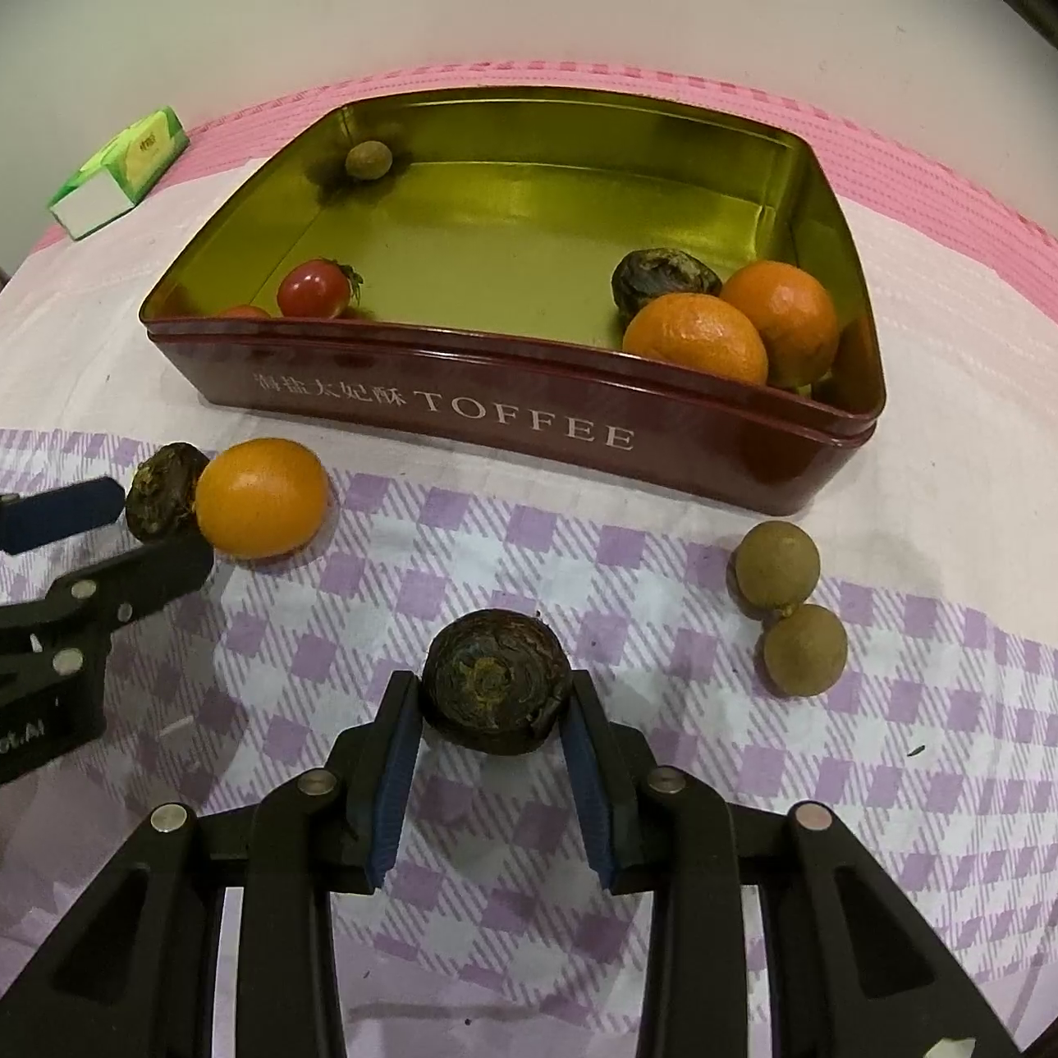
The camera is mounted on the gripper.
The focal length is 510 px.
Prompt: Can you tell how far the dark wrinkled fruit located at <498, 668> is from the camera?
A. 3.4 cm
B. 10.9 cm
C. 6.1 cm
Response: B. 10.9 cm

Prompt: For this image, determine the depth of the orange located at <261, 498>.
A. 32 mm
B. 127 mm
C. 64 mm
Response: B. 127 mm

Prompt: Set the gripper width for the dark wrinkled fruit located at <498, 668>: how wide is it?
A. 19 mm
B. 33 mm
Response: B. 33 mm

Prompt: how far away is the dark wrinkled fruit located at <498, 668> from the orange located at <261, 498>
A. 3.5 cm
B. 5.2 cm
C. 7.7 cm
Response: C. 7.7 cm

